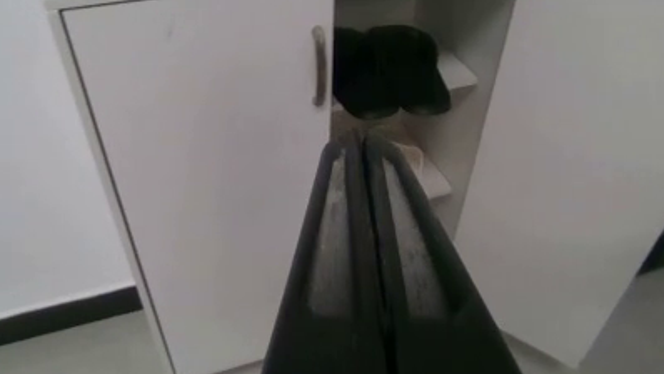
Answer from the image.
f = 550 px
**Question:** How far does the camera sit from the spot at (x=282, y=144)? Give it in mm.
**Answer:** Approximately 576 millimeters.

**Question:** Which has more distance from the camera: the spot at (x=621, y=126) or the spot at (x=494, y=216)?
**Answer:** The spot at (x=494, y=216).

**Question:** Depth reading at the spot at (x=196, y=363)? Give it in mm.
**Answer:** Approximately 785 millimeters.

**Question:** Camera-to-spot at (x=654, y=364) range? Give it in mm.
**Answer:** Approximately 1053 millimeters.

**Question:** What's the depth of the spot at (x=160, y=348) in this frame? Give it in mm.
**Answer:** Approximately 723 millimeters.

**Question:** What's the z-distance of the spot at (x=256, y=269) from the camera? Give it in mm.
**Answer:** Approximately 697 millimeters.

